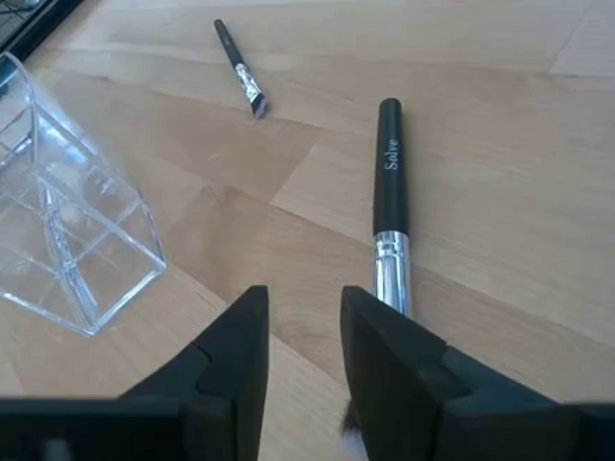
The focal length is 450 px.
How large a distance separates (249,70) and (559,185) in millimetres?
197

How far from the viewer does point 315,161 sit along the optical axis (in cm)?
21.7

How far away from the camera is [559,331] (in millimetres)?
135

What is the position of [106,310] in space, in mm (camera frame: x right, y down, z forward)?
(-102, 41, 220)

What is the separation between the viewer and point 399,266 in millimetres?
157

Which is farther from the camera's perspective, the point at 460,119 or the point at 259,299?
the point at 460,119

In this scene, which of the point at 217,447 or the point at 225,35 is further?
the point at 225,35

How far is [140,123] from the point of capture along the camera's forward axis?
31.9 cm

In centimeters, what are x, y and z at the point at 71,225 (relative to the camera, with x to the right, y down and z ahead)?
(-15.3, -0.3, 28.1)

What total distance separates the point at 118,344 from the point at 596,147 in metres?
0.208

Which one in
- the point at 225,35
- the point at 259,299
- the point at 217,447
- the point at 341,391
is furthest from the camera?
the point at 225,35

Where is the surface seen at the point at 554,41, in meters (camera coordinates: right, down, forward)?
(0.101, -0.078, 0.198)

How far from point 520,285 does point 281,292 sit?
0.085 metres

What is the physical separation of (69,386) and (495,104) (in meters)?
0.226

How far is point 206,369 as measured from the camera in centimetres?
6.5

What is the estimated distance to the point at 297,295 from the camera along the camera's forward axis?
17.8cm

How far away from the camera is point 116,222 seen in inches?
10.26

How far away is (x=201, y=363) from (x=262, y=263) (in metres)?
0.129

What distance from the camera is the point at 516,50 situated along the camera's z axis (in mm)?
204

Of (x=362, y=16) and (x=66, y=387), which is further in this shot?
(x=362, y=16)

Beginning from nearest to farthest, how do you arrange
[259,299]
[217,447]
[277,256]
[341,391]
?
[217,447], [259,299], [341,391], [277,256]

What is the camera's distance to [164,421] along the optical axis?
3.3 centimetres

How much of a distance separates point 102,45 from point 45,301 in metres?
0.321
